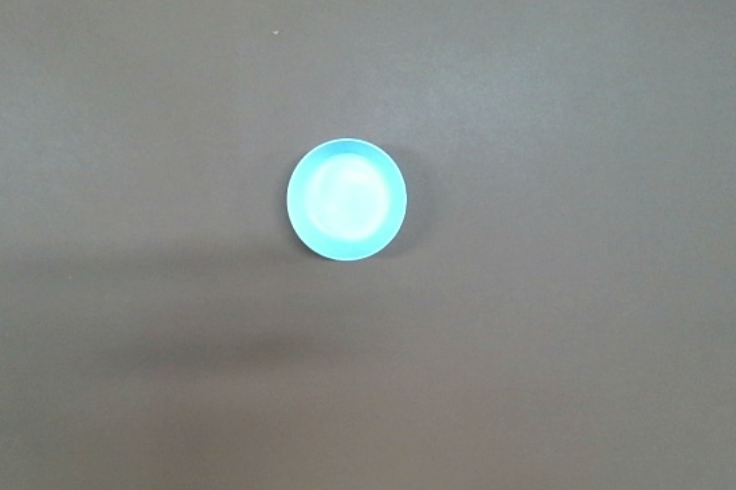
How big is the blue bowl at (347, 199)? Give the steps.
Actual size ≈ 12.2 cm
Edges: (347, 138), (347, 259)
Apparent size = 259 - 138 = 121 px
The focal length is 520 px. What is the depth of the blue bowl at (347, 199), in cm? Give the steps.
Distance from the camera = focal length × actual size / apparent size = 520 × 12.2 / 121 = 52.4 cm
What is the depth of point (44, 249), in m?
0.59
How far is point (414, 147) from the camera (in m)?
0.54
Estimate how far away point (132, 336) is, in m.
0.61
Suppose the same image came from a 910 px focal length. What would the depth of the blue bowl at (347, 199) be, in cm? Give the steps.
Distance from the camera = focal length × actual size / apparent size = 910 × 12.2 / 121 = 91.8 cm
